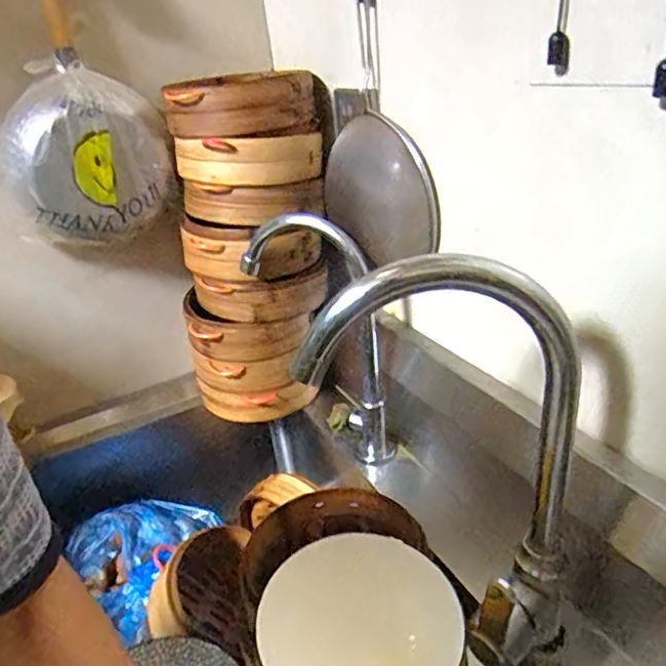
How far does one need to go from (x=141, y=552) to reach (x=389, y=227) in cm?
53.7

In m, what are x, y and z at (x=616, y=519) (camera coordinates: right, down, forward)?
(0.214, 0.141, 0.446)

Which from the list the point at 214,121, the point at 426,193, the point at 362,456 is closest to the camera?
the point at 426,193

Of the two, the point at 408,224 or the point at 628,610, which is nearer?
the point at 628,610

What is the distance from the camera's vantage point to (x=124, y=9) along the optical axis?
0.71 meters

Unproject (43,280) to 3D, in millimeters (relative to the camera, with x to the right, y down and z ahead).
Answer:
(-389, -71, 790)

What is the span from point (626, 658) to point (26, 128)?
76.2cm

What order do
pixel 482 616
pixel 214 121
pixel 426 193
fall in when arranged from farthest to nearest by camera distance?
1. pixel 214 121
2. pixel 426 193
3. pixel 482 616

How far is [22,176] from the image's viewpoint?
662 mm

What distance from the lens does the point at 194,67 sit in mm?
776

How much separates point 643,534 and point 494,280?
225 mm

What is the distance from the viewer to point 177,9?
0.74m

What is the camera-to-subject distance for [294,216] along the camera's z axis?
0.65 metres

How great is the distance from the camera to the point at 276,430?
949mm

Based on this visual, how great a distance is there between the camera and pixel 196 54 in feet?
2.54

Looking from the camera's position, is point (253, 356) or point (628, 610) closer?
point (628, 610)

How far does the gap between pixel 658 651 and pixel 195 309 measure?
59.7 cm

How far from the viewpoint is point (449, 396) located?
2.004 feet

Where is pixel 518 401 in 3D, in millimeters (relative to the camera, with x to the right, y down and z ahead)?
(172, 63, 543)

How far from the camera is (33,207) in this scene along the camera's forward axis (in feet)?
2.22

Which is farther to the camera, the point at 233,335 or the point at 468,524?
the point at 233,335

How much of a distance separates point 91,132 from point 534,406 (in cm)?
55.0

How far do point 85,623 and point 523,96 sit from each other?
468mm
